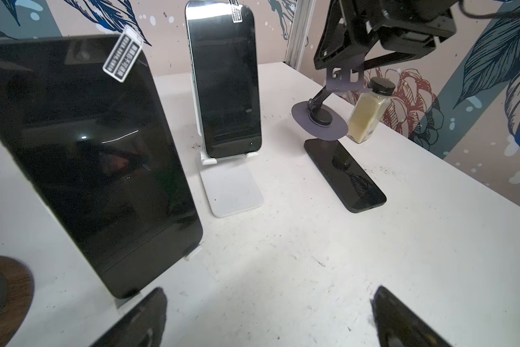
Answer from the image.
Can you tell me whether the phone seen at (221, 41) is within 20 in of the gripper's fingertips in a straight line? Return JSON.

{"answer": true}

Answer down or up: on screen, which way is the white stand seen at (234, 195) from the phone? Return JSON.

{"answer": "down"}

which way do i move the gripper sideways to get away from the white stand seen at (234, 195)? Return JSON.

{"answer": "right"}

